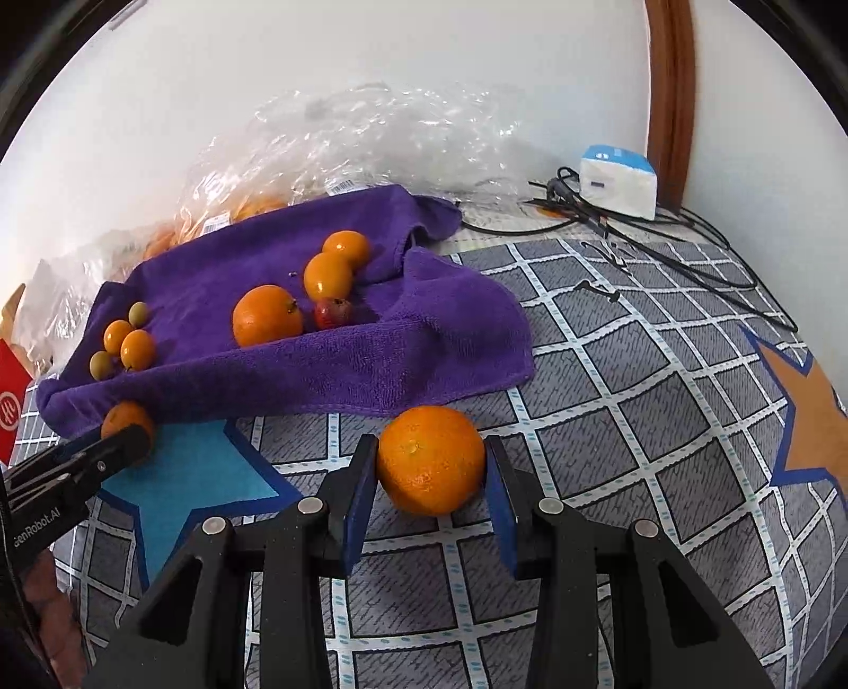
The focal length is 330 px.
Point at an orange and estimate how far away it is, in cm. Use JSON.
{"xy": [431, 455], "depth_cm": 10.0}
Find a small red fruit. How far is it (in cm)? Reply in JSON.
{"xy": [331, 312], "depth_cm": 17.0}
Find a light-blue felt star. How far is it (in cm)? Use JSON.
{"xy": [204, 469], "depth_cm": 13.2}
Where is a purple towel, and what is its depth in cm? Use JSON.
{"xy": [437, 333], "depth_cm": 13.7}
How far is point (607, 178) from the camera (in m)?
0.269
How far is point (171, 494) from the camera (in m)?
0.121
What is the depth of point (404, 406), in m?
0.144
